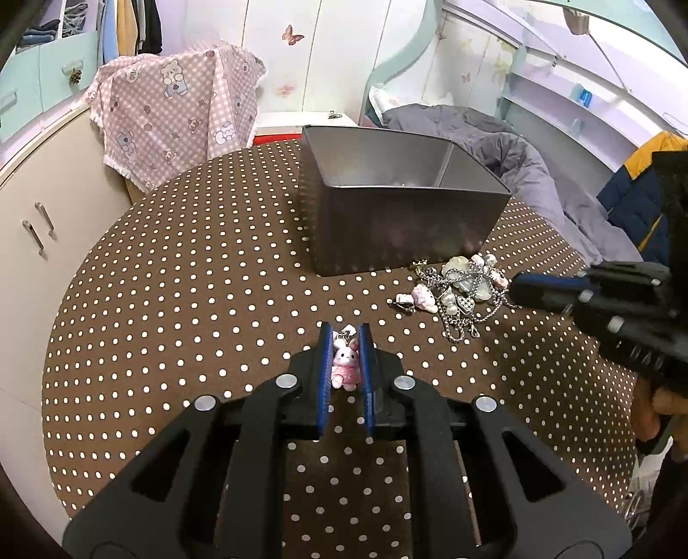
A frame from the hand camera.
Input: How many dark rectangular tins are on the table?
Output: Just one.
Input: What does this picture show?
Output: A gripper's jaws are positioned around a small pink bunny charm on a table with a brown polka-dot covering, with a dark metal tin and a pile of chains and charms behind it.
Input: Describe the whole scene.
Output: A round-edged table with a brown and white polka-dot cover stands in a bedroom, holding a dark rectangular tin, a tangle of chains and charms, and a small pink bunny figure between a gripper's jaws. Part of a second gripper and a hand are visible on the right. Behind the table are a bed with grey bedding, a pink checked cloth with cartoon animals, pale cabinets and shelves, and some hanging clothes.
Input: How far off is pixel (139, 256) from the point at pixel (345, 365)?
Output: 6.6 in.
